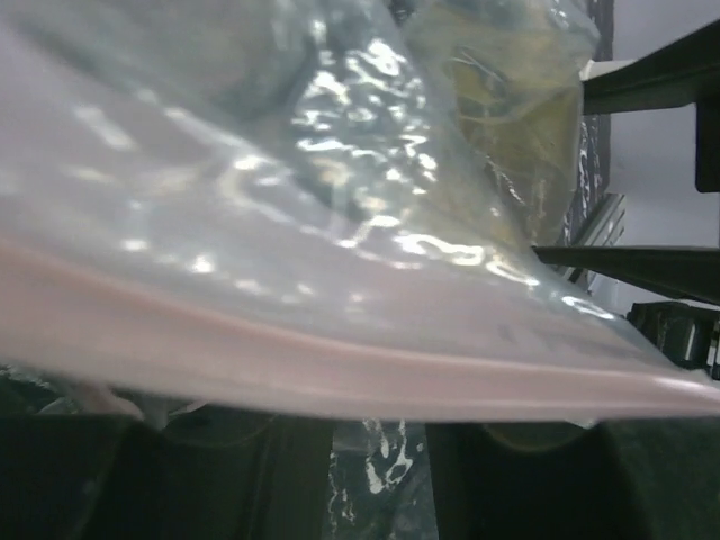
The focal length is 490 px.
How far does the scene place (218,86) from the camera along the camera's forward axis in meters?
0.16

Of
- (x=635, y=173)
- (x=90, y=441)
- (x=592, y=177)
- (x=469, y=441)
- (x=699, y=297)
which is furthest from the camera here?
(x=635, y=173)

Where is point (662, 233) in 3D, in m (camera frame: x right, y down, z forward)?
(0.438, -0.053, 0.678)

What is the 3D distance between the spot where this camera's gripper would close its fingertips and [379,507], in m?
0.18

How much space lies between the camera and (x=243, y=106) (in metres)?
0.17

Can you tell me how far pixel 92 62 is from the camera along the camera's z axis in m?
0.14

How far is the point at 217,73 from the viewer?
16.3cm

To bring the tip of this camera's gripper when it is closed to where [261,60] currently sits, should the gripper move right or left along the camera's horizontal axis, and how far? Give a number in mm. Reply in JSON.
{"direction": "left", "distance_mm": 40}

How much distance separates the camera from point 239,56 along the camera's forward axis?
0.17m

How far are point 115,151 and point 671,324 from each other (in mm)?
454

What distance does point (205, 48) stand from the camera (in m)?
0.16

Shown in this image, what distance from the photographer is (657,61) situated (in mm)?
158

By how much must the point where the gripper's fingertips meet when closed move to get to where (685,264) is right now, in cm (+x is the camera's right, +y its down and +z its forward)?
(10.4, -2.1, 0.7)

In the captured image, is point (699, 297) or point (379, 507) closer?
point (699, 297)

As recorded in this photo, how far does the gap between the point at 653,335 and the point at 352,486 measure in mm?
321

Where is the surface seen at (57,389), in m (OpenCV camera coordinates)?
(-0.084, 0.034, 0.139)

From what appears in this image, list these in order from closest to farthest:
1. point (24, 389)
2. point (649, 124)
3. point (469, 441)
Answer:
1. point (469, 441)
2. point (24, 389)
3. point (649, 124)

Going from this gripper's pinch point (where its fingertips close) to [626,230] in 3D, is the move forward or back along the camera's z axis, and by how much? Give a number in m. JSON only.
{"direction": "forward", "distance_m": 0.560}

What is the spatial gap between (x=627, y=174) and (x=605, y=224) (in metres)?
0.09

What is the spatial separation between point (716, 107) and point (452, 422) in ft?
0.60

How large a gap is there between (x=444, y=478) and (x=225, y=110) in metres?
0.14

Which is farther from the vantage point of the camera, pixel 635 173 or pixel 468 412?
pixel 635 173

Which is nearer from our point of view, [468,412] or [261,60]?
[468,412]

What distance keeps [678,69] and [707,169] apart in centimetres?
5.4

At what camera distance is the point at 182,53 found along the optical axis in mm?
154

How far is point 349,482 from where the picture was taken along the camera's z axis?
0.841 feet

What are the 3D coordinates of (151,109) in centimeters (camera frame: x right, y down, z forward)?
(-6.2, -4.8, 14.8)
